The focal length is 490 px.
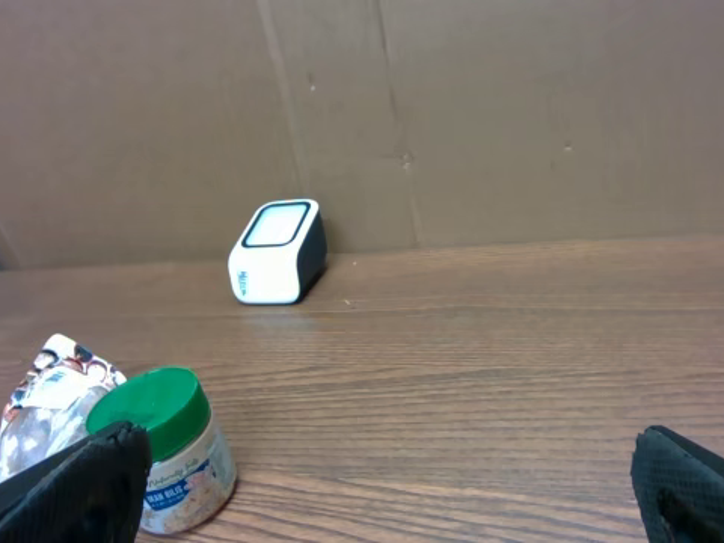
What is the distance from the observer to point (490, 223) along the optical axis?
611 millimetres

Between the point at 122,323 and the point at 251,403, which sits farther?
the point at 122,323

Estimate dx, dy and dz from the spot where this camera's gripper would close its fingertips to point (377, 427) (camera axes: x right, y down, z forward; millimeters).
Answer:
(5, 82, 272)

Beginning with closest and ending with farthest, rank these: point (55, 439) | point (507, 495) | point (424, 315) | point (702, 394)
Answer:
point (507, 495)
point (702, 394)
point (55, 439)
point (424, 315)

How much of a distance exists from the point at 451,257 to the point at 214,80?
1.253 ft

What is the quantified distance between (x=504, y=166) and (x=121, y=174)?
22.58 inches

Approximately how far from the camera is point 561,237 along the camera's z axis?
588mm

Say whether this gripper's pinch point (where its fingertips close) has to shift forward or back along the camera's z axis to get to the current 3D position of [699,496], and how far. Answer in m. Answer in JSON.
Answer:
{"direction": "back", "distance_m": 0.023}

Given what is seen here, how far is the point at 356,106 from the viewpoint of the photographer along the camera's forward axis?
600 mm

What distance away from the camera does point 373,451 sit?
345 millimetres

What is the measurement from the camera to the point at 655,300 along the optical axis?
1.431 feet

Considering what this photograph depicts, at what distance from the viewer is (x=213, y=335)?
54.9 centimetres

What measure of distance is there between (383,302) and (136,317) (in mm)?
318

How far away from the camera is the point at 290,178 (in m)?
0.677

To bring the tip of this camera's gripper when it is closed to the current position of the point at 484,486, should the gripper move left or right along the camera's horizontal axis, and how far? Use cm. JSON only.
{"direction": "right", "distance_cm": 6.9}

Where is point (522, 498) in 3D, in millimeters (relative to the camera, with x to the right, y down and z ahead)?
(97, 136, 286)

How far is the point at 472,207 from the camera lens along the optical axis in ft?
1.999

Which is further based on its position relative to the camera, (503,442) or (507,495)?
(503,442)

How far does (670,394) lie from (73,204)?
88.3 cm

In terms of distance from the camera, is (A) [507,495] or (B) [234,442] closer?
(A) [507,495]

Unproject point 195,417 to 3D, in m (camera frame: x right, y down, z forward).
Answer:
(-0.099, 0.087, 0.302)

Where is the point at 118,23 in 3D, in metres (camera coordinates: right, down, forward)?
(-0.314, -0.323, 0.657)

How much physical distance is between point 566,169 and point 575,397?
0.303 metres

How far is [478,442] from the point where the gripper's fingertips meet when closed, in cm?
26.1

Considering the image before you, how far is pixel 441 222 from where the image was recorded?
63.3 centimetres

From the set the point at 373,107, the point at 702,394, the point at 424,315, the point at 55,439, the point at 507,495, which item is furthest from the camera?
the point at 373,107

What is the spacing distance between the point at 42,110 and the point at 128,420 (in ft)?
2.198
